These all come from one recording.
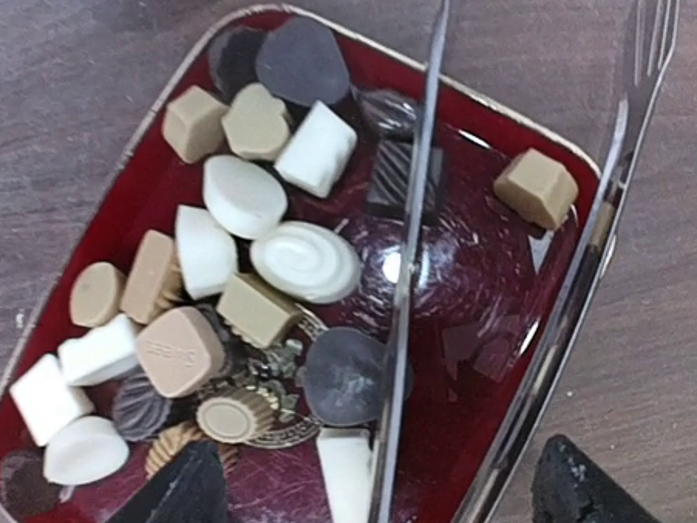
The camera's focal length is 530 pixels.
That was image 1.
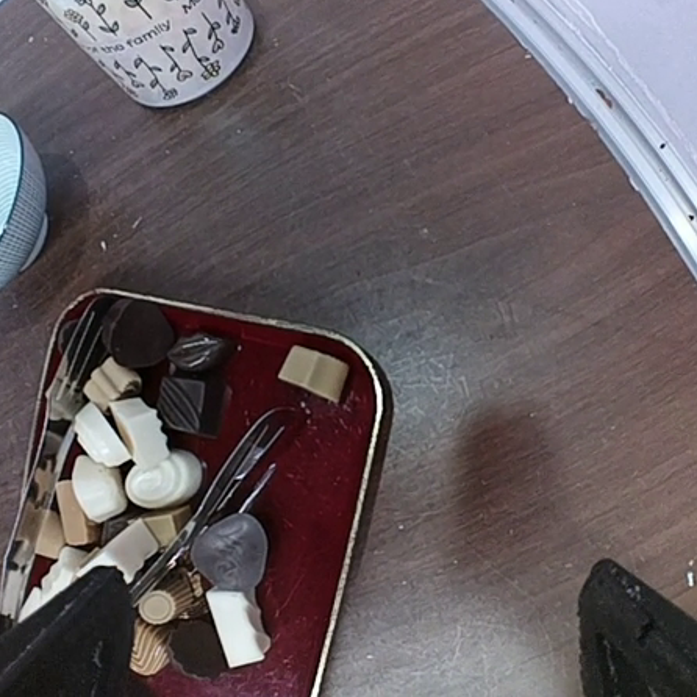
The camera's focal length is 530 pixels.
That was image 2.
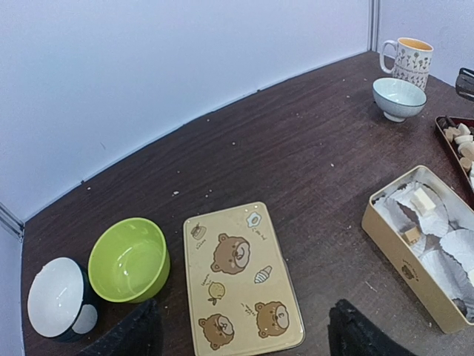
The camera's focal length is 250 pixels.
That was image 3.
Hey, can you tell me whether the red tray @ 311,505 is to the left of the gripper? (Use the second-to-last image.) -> yes
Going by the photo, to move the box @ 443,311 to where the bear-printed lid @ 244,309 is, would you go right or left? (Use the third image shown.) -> left
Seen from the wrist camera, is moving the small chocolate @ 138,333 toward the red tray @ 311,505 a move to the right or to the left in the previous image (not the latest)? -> right
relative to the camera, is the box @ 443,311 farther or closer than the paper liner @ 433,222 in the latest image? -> closer
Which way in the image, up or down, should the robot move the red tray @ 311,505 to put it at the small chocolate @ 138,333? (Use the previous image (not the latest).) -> up
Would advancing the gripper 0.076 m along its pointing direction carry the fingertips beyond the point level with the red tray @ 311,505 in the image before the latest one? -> no
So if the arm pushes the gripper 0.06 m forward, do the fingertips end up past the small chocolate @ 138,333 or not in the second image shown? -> no
